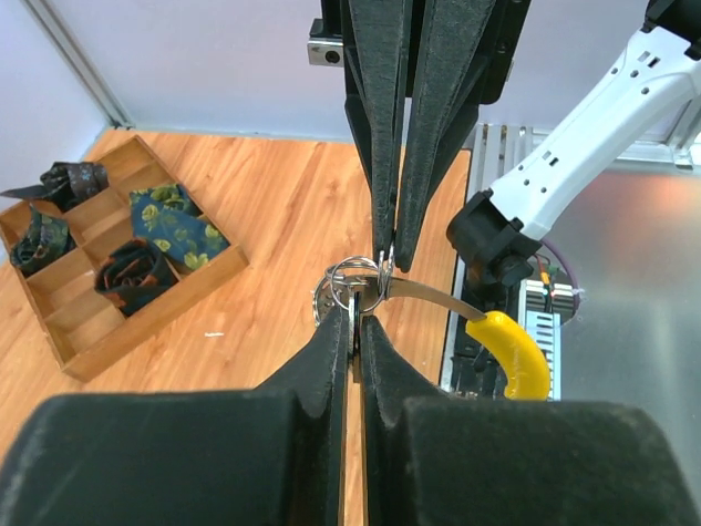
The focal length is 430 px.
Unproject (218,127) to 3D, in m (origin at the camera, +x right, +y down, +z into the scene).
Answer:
(-0.264, -0.271, 0.871)

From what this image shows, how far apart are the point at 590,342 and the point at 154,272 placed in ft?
1.771

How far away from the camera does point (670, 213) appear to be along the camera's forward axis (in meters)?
0.582

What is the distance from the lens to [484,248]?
1.419ft

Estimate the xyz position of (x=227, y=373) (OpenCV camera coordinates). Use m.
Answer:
(-0.153, 0.138, 0.538)

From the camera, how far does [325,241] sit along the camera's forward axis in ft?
2.075

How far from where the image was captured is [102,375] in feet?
1.835

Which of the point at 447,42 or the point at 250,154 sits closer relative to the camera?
the point at 447,42

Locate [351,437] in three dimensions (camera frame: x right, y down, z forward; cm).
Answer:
(0.1, 19.3, 47.5)

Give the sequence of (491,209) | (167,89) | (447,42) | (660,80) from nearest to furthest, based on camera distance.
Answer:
(447,42)
(660,80)
(491,209)
(167,89)

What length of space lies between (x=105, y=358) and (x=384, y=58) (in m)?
0.569

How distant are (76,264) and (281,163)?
0.348 metres

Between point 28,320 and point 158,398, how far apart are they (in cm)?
74.6

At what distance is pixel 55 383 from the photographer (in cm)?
56.1

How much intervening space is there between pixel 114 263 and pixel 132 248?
0.095ft

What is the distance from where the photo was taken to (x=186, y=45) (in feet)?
2.400

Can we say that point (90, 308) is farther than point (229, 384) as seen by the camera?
Yes

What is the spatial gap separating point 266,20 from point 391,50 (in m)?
0.646

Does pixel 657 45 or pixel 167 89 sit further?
pixel 167 89

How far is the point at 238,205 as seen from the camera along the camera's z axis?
2.286ft

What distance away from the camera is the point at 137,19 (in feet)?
2.332

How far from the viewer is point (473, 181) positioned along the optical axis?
661mm

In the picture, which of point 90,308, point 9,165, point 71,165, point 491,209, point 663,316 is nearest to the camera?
point 491,209
